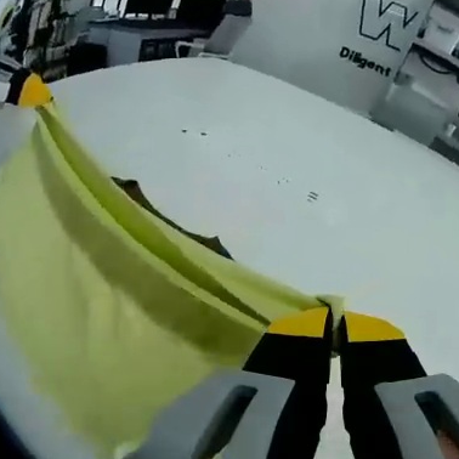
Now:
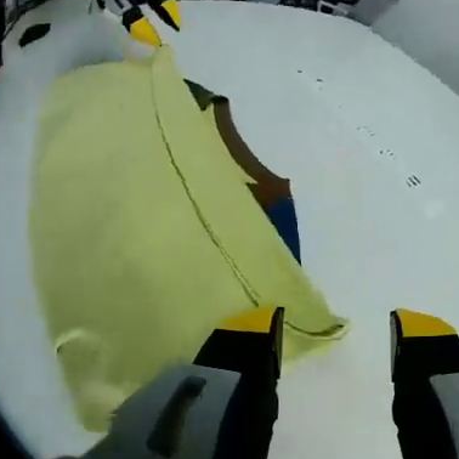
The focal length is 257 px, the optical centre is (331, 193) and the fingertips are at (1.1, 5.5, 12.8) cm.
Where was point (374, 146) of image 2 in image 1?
[270, 178]
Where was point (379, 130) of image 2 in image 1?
[269, 162]
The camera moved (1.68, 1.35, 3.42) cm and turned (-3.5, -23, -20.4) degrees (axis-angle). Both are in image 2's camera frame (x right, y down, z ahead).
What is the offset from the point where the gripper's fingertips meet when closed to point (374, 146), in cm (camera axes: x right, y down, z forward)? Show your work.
Same point in image 1: (270, 178)
Lens distortion: small
Without the rotation = (270, 178) rotated by (3.5, 23, 20.4) degrees = (384, 161)
Disparity in y = 161 - 146 = 15 px
Pixels from centre = 161 - 193 = -32 px
Depth = (focal length · move down - pixels from centre · move ahead) / disparity = (257 · 1.35 - (-32) · 3.42) / 15 = (346.95 - (-109.44)) / 15 = 456.39 / 15 = 30.4 cm
Right of the camera ≈ 5.2 cm
Down from the camera ≈ -5.8 cm
From the fingertips = (right, down, depth) - fingertips = (5.2, -5.8, 30.4) - (1.1, 5.5, 12.8) = (4.1, -11.3, 17.6) cm
Would the fingertips close on that exact spot? no
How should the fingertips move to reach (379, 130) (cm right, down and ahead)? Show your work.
Same point in image 1: (269, 162)
Lens distortion: small
Without the rotation = (269, 162) rotated by (3.5, 23, 20.4) degrees = (389, 145)
Disparity in y = 145 - 130 = 15 px
Pixels from centre = 145 - 193 = -48 px
Depth = (focal length · move down - pixels from centre · move ahead) / disparity = (257 · 1.35 - (-48) · 3.42) / 15 = (346.95 - (-164.16)) / 15 = 511.11 / 15 = 34.1 cm
Right of the camera ≈ 6.5 cm
Down from the camera ≈ -8.7 cm
From the fingertips = (right, down, depth) - fingertips = (6.5, -8.7, 34.1) - (1.1, 5.5, 12.8) = (5.4, -14.2, 21.3) cm
Would the fingertips close on that exact spot? no
